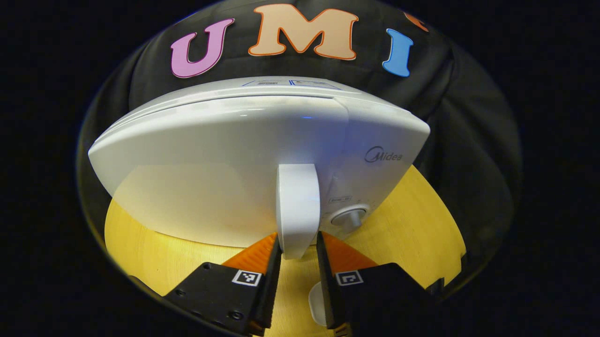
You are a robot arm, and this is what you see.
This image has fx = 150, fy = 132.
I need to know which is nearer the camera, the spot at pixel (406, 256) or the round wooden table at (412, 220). The spot at pixel (406, 256)
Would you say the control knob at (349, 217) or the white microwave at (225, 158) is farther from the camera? The control knob
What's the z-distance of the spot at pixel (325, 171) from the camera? 89 millimetres
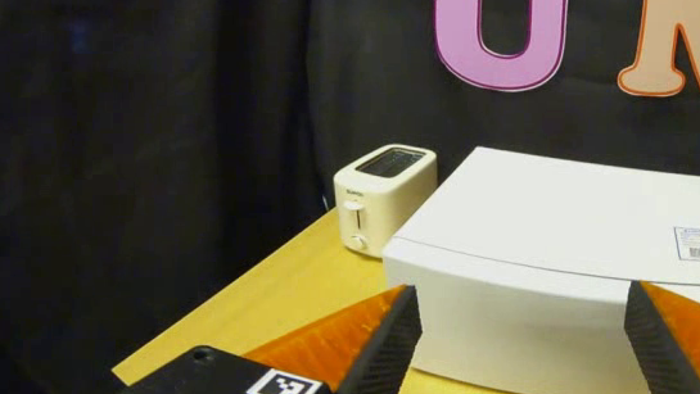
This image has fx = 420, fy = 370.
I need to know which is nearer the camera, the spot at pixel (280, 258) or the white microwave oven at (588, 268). The white microwave oven at (588, 268)
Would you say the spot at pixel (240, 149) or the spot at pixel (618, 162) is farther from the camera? The spot at pixel (240, 149)
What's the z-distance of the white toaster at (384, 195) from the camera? 699 millimetres
